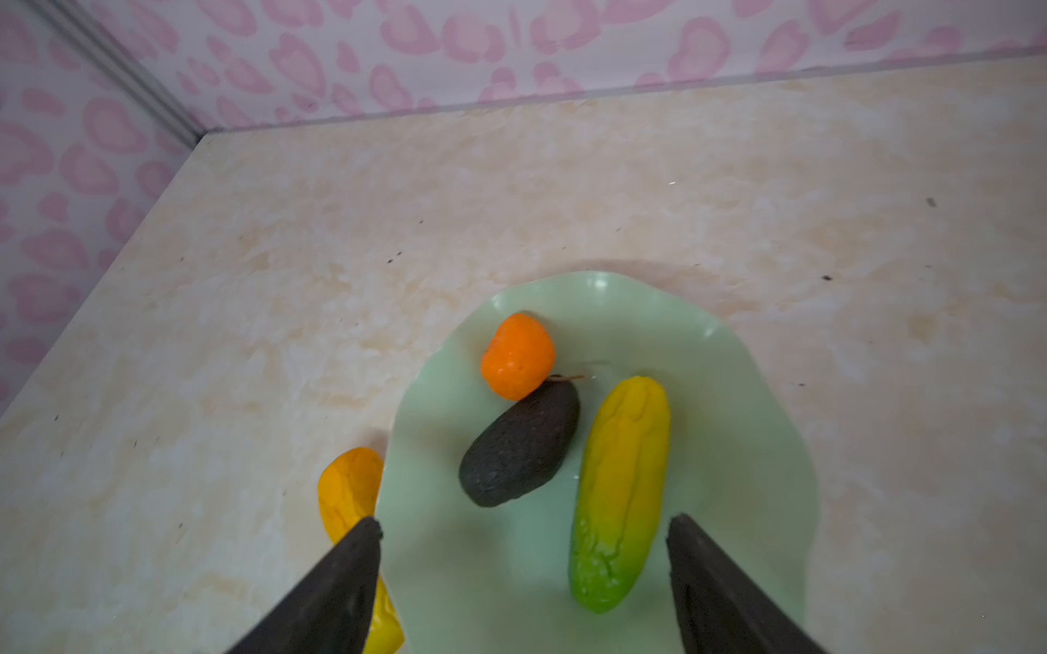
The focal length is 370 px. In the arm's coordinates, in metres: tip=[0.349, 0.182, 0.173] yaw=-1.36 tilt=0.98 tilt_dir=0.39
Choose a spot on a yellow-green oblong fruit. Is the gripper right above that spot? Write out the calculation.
Yellow-green oblong fruit: pixel (627, 448)
Where the gripper would land: (574, 535)
Error right in the picture ≈ 0.033 m
Error up in the picture ≈ 0.039 m
Picture right, in the arm's axes = (cos(yaw), sin(yaw)) = (cos(-1.36), sin(-1.36)) = (0.209, -0.978)
Picture up, in the arm's axes = (-sin(yaw), cos(yaw)) = (0.978, 0.209)
Move = error right · picture right + error up · picture up = 0.033 · (0.209, -0.978) + 0.039 · (0.978, 0.209) = (0.045, -0.024) m
Target = tip + move = (0.349, 0.182) + (0.045, -0.024) = (0.394, 0.158) m
Length of the move = √(0.045² + (-0.024)²) = 0.051 m
Lined up (within 0.02 m)? 0.051 ≥ 0.02, so no
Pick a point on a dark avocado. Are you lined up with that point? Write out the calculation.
Dark avocado: pixel (514, 457)
Where the gripper would land: (574, 535)
Error right in the picture ≈ -0.031 m
Error up in the picture ≈ 0.037 m
Picture right, in the arm's axes = (cos(yaw), sin(yaw)) = (cos(-1.36), sin(-1.36)) = (0.209, -0.978)
Picture up, in the arm's axes = (-sin(yaw), cos(yaw)) = (0.978, 0.209)
Move = error right · picture right + error up · picture up = -0.031 · (0.209, -0.978) + 0.037 · (0.978, 0.209) = (0.030, 0.038) m
Target = tip + move = (0.349, 0.182) + (0.030, 0.038) = (0.379, 0.220) m
Length of the move = √(0.030² + 0.038²) = 0.048 m
Lined up (within 0.02 m)? 0.048 ≥ 0.02, so no
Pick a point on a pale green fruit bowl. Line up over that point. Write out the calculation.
Pale green fruit bowl: pixel (474, 566)
Where the gripper would land: (574, 535)
Error right in the picture ≈ -0.062 m
Error up in the picture ≈ -0.015 m
Picture right, in the arm's axes = (cos(yaw), sin(yaw)) = (cos(-1.36), sin(-1.36)) = (0.209, -0.978)
Picture up, in the arm's axes = (-sin(yaw), cos(yaw)) = (0.978, 0.209)
Move = error right · picture right + error up · picture up = -0.062 · (0.209, -0.978) + (-0.015) · (0.978, 0.209) = (-0.028, 0.058) m
Target = tip + move = (0.349, 0.182) + (-0.028, 0.058) = (0.321, 0.240) m
Length of the move = √((-0.028)² + 0.058²) = 0.064 m
Lined up before the move (within 0.02 m)? 0.064 ≥ 0.02, so no
